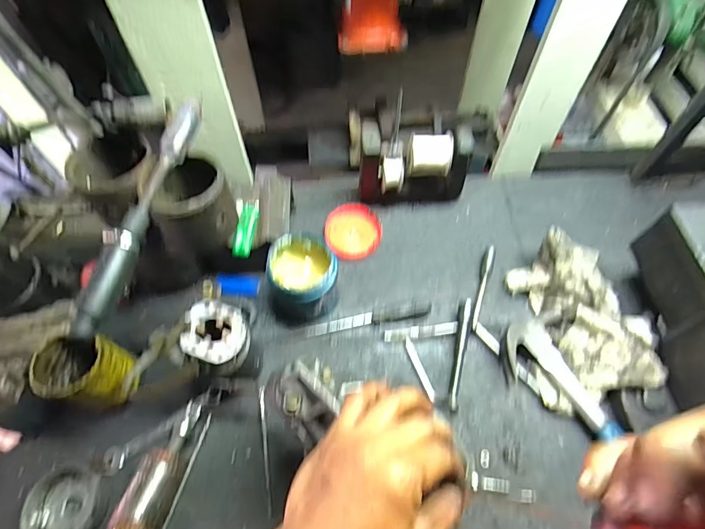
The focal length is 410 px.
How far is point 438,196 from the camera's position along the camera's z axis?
0.70 m

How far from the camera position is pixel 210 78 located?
69.1 centimetres

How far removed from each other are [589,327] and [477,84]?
30.80 inches

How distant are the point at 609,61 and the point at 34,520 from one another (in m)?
1.34

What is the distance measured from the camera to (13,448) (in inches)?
20.65

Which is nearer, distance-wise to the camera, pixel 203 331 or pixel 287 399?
pixel 287 399

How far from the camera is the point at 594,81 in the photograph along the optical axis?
3.359ft

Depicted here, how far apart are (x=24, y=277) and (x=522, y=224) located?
28.83 inches

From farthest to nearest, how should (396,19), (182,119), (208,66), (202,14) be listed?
(396,19), (208,66), (202,14), (182,119)

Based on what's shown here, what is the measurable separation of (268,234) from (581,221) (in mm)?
528

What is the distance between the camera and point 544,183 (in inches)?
30.08

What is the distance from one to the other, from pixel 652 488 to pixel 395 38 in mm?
785

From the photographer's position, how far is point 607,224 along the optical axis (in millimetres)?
701

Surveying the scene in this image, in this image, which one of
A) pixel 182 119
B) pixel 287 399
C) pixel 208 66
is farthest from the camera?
pixel 208 66

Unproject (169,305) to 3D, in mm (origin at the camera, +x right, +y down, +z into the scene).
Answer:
(-276, 62, 625)

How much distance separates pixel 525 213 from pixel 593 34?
12.26 inches

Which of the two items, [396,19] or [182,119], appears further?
[396,19]

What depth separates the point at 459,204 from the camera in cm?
71.3

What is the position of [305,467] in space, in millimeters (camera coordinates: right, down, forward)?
(-32, 140, 285)

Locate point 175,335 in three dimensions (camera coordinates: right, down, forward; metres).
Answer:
(-0.192, 0.077, 0.450)

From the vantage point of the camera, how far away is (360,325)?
0.59 metres

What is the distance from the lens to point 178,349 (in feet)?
1.49

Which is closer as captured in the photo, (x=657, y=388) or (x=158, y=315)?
(x=657, y=388)
